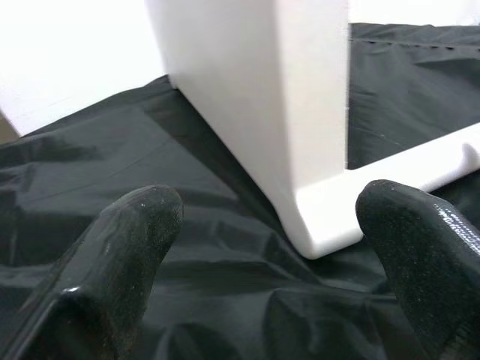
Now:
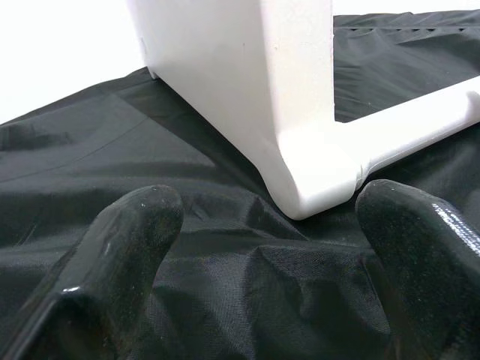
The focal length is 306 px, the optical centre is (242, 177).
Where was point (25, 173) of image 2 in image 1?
[60, 190]
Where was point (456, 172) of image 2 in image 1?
hidden
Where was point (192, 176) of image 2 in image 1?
[214, 207]
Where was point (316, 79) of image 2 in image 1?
[331, 143]
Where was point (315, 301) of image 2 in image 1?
[323, 340]
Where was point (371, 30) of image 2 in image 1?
[390, 45]
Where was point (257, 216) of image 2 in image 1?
[273, 251]
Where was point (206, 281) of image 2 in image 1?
[229, 318]
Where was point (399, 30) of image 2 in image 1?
[418, 46]
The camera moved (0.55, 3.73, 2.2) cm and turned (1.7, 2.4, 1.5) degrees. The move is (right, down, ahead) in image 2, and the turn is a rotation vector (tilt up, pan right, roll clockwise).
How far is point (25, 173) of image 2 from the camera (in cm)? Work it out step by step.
Match in image 1: (60, 190)
Lens distortion: small
With the camera's turn undone = (60, 190) rotated by (-1.7, -2.4, -1.5) degrees = (42, 205)
Parallax in y = 205 − 173 = 32 px
Pixels from centre = 205 − 177 = 28 px
Depth = (focal length × move down − pixels from centre × move ahead) ÷ parallax = (306 × 3.73 − 28 × 2.2) ÷ 32 = (1141.38 − 61.6) ÷ 32 = 1079.78 ÷ 32 = 33.7 cm
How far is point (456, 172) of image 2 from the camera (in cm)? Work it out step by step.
Match in image 1: hidden, so can't triangulate
Depth by eye ≈ 21.9 cm
